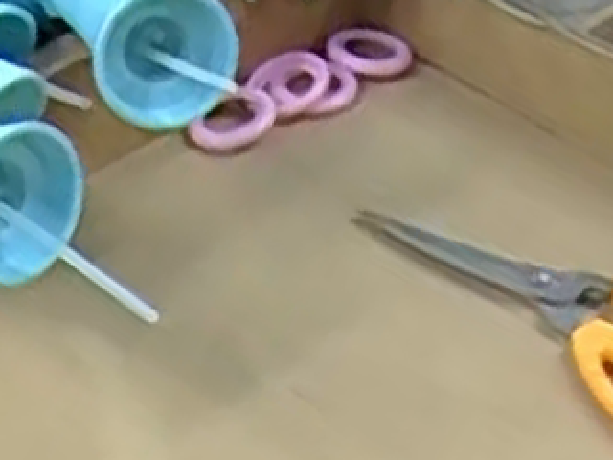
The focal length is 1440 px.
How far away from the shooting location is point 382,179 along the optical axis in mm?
566

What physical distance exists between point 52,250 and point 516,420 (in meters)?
0.162

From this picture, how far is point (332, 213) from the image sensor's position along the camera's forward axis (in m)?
0.555

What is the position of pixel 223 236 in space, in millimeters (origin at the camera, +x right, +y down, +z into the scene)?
(-32, 3, 548)

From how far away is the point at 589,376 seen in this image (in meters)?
0.483

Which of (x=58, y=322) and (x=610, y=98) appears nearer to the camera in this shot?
(x=58, y=322)

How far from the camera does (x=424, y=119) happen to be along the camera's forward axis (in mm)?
605

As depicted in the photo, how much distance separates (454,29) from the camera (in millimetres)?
614

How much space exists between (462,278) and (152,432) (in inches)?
5.11

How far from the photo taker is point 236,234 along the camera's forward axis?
548 mm

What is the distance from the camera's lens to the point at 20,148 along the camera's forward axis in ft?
1.470

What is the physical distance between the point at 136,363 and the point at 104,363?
0.011 meters

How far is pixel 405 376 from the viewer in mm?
492

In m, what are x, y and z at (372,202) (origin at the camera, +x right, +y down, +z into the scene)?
(0.025, -0.011, 0.556)

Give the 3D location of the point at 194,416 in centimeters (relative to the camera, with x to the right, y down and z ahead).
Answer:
(-3.7, 6.2, 47.7)

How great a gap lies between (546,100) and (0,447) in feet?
0.875

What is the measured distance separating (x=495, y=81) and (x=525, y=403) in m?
0.178

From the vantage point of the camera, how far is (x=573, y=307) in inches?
20.03

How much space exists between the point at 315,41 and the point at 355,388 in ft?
0.626
